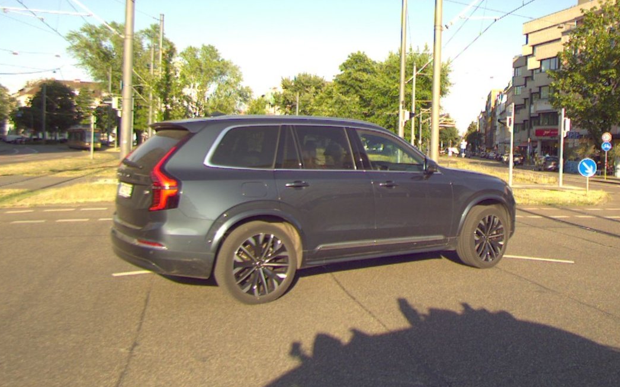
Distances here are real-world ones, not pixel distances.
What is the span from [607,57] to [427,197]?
150ft

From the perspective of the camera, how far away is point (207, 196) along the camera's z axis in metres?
5.34

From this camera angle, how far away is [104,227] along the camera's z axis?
19.3ft

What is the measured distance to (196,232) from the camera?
17.4 ft

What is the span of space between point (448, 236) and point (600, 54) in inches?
1788

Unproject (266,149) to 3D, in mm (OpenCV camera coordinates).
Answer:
(-406, -415, 5769)

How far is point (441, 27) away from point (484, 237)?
1278 cm

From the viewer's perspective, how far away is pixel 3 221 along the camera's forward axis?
1149 cm

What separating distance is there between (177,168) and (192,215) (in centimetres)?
44

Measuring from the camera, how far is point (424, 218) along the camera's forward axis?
21.2 ft

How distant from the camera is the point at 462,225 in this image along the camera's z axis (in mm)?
6882

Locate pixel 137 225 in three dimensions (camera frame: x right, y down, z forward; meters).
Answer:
(-1.44, 0.25, 5.30)

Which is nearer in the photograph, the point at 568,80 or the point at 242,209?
the point at 242,209

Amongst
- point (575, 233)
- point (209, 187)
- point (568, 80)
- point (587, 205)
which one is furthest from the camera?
point (568, 80)

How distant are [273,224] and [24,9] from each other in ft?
64.3

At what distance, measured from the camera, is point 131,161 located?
5522mm

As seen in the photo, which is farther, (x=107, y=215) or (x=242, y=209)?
(x=107, y=215)

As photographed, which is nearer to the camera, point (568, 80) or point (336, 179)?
point (336, 179)

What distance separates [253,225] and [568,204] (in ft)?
42.1

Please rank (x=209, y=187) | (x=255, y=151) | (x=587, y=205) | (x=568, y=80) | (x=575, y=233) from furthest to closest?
(x=568, y=80) > (x=587, y=205) > (x=575, y=233) > (x=255, y=151) > (x=209, y=187)

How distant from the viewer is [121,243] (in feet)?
17.8

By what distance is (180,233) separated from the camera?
5.26 meters

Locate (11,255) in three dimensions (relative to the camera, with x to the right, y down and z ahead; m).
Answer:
(-3.75, 0.73, 8.19)
